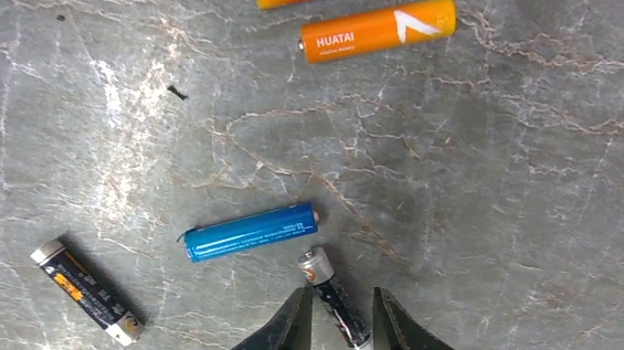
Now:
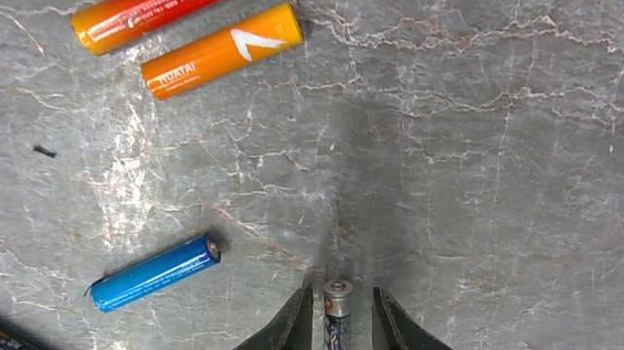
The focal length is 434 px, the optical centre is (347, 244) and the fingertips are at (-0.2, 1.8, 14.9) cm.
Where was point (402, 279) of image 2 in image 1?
[478, 281]
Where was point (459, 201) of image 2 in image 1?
[549, 214]
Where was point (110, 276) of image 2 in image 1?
[205, 227]
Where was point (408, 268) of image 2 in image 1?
[486, 271]
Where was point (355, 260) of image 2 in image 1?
[439, 253]
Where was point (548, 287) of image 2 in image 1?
[608, 312]
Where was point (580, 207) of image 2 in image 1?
out of view
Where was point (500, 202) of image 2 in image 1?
[585, 222]
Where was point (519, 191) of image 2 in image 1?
[604, 214]
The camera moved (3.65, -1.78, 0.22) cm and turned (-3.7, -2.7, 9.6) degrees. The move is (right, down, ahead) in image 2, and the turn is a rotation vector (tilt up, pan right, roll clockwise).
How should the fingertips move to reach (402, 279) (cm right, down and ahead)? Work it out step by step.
In image 1: (478, 281)
Lens distortion: small
Without the rotation = (478, 281) rotated by (3.7, 2.7, -9.6) degrees = (502, 229)
Parallax in x = 502 - 402 = 100 px
Pixels from centre = 502 - 347 = 155 px
Depth = (focal length · move right - pixels from centre · move ahead) / parallax = (434 · 3.65 - 155 · 0.22) / 100 = (1584.1 - 34.1) / 100 = 1550 / 100 = 15.5 cm
Right of the camera = (x - centre x) · depth / focal length = (402 - 347) · 15.5 / 434 = 2.0 cm
Down from the camera = (y - centre y) · depth / focal length = (279 - 244) · 15.5 / 434 = 1.2 cm
From the fingertips = (right, down, depth) - fingertips = (2.0, 1.2, 15.5) - (-0.2, 1.8, 14.9) = (2.2, -0.6, 0.6) cm
Between the fingers? maybe
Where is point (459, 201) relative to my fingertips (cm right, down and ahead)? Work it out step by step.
In image 1: (549, 214)
Lens distortion: small
Without the rotation = (549, 214) rotated by (3.7, 2.7, -9.6) degrees = (566, 149)
Parallax in x = 566 - 459 = 107 px
Pixels from centre = 566 - 347 = 219 px
Depth = (focal length · move right - pixels from centre · move ahead) / parallax = (434 · 3.65 - 219 · 0.22) / 107 = (1584.1 - 48.18) / 107 = 1535.92 / 107 = 14.4 cm
Right of the camera = (x - centre x) · depth / focal length = (459 - 347) · 14.4 / 434 = 3.7 cm
Down from the camera = (y - centre y) · depth / focal length = (201 - 244) · 14.4 / 434 = -1.4 cm
From the fingertips = (right, down, depth) - fingertips = (3.7, -1.4, 14.4) - (-0.2, 1.8, 14.9) = (3.9, -3.2, -0.5) cm
Between the fingers? no
